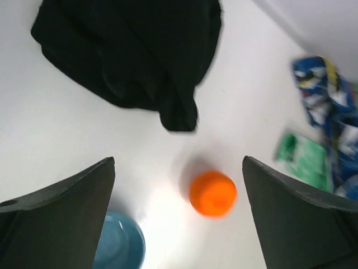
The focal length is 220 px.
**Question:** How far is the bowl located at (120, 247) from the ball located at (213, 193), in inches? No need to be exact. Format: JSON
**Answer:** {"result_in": 6}

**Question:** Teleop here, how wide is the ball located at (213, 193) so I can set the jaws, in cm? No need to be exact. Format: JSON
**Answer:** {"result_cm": 7}

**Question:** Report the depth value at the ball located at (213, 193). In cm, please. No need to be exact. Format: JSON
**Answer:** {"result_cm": 32}

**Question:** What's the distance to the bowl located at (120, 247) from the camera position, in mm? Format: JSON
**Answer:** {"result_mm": 324}

